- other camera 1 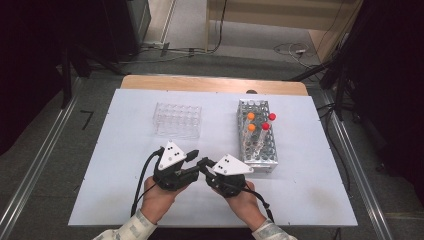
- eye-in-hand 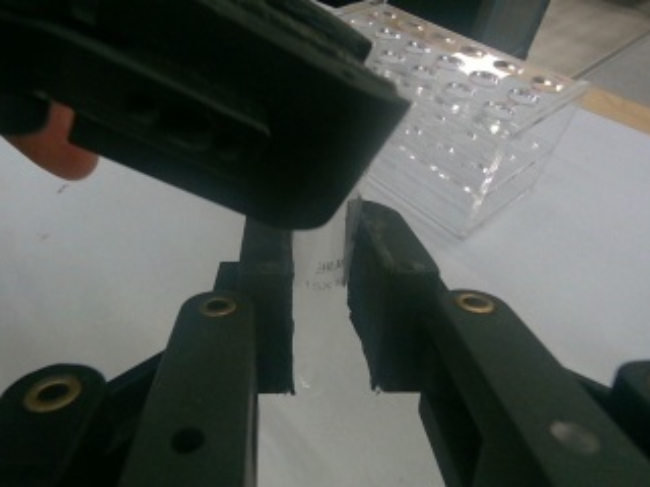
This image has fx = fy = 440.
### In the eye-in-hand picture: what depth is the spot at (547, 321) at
23.0 cm

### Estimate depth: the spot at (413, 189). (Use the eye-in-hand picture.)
28.7 cm

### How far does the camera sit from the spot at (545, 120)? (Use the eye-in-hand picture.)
23.8 cm

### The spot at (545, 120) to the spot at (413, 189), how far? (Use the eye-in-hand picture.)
8.1 cm

